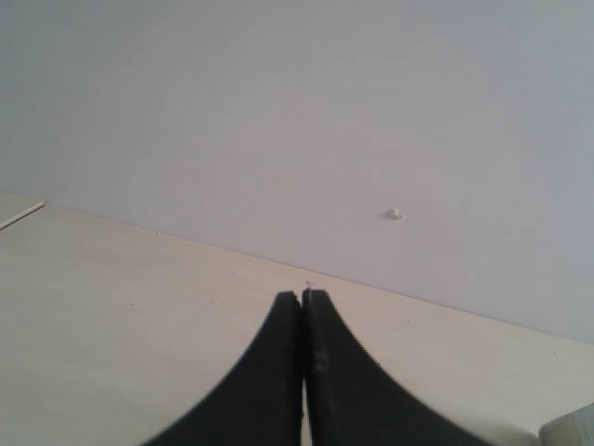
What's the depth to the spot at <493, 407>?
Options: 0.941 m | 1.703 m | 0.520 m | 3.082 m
0.520 m
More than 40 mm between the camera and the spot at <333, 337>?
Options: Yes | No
Yes
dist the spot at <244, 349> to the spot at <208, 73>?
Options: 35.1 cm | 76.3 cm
35.1 cm
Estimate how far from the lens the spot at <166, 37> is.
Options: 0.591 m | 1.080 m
0.591 m
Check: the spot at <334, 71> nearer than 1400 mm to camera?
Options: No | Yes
Yes
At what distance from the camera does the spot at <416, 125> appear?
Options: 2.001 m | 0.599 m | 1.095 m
0.599 m
